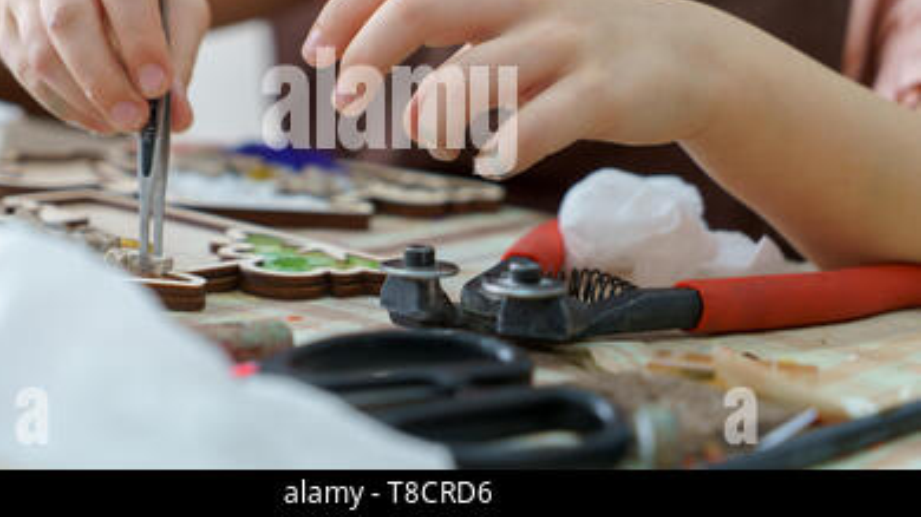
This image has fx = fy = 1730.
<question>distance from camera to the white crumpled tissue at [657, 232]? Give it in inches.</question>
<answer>about 22.3 in</answer>
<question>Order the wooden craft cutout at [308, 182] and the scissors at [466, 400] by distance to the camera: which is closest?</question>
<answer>the scissors</answer>
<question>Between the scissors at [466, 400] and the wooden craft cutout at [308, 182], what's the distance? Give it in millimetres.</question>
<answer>about 292 mm</answer>
